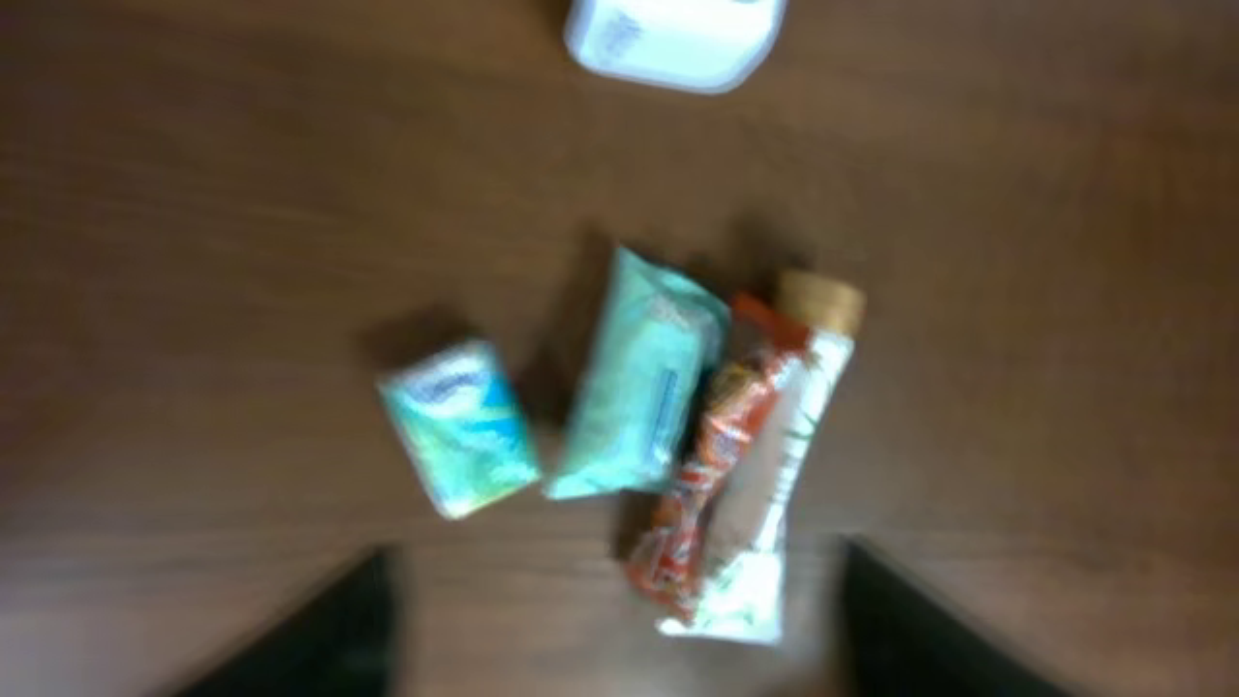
- What's the biggest dimension of the teal packet at 661,335?
Options: 12.0 centimeters | 8.0 centimeters
- 12.0 centimeters
- Would you mind estimating how wide the teal packet at 661,335 is?
Options: 1.5 centimeters | 10.8 centimeters | 2.9 centimeters | 5.6 centimeters
- 5.6 centimeters
